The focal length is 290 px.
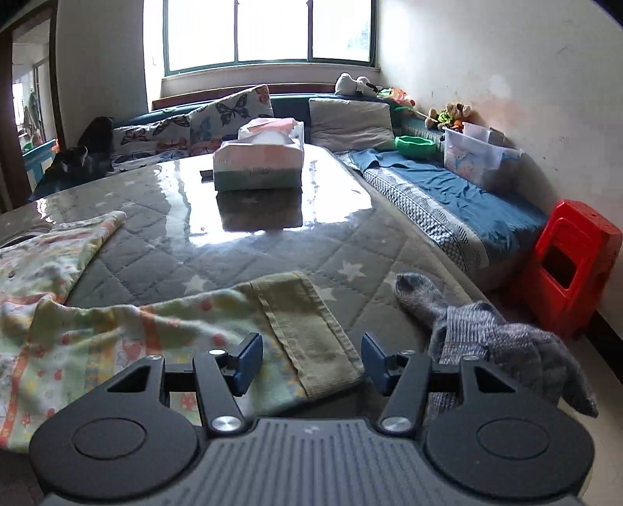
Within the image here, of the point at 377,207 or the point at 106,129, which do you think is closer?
the point at 377,207

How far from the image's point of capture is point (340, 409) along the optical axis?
0.468 ft

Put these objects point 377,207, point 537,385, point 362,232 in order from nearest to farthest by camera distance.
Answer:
1. point 537,385
2. point 362,232
3. point 377,207

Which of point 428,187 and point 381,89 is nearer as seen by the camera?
point 428,187

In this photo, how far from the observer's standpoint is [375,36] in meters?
2.214

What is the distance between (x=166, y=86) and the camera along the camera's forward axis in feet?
6.584

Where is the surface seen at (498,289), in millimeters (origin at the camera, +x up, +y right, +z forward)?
(-92, 818, 1067)

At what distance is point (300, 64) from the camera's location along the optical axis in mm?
2211

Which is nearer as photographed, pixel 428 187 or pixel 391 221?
pixel 391 221

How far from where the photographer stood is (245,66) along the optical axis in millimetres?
2108

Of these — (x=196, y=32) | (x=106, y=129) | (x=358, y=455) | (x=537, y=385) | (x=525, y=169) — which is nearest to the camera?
(x=358, y=455)

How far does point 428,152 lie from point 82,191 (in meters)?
1.735

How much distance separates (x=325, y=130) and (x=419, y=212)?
111.3 centimetres

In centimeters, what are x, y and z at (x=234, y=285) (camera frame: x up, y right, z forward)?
(-1.3, -5.9, 22.2)

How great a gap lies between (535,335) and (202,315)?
20.4 cm

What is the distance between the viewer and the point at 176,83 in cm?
201.8

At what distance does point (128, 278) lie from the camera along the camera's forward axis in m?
0.225

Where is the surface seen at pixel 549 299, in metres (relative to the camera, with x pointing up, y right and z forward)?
(-0.125, 0.956, 0.862)

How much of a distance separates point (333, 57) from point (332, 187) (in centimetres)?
280.5

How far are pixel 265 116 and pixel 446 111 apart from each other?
1203 millimetres

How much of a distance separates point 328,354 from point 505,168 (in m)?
1.515

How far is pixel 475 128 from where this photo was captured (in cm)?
123.5

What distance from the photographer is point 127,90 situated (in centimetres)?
148.4
